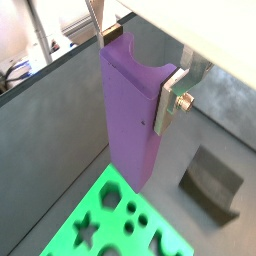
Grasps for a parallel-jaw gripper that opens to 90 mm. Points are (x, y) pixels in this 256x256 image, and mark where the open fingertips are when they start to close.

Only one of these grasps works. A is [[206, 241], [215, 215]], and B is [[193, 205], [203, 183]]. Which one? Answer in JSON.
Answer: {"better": "B", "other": "misses"}

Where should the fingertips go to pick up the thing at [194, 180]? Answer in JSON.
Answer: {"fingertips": [[194, 208], [215, 195]]}

